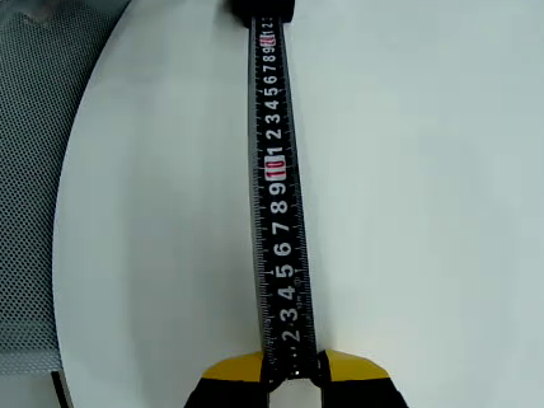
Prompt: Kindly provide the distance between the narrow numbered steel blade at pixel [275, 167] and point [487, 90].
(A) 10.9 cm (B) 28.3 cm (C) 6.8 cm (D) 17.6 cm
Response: D

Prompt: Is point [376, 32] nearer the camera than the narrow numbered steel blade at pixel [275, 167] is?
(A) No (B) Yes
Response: A

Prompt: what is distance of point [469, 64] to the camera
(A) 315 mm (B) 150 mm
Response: B

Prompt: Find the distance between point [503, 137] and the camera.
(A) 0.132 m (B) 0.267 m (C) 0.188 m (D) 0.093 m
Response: A

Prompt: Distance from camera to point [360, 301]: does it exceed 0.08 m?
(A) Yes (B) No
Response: A

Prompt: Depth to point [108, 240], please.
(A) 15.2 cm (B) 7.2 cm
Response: A

